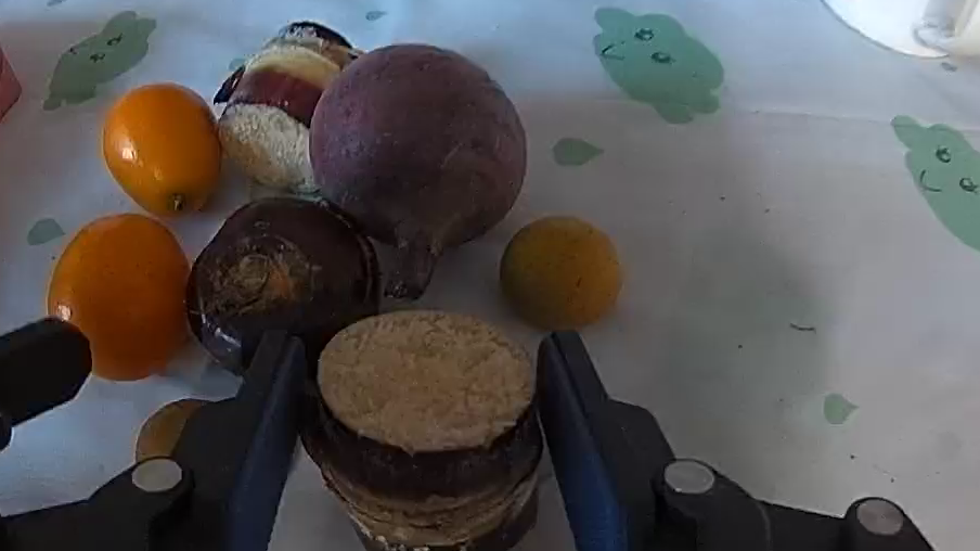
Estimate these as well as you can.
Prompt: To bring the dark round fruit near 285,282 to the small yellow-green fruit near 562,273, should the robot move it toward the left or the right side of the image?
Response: right

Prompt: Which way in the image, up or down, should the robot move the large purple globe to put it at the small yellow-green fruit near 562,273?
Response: down

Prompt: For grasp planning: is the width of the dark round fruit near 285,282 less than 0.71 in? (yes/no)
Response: no

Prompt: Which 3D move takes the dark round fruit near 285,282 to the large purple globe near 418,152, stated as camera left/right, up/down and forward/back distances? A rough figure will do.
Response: 1 in right, then 1 in up, then 0 in forward

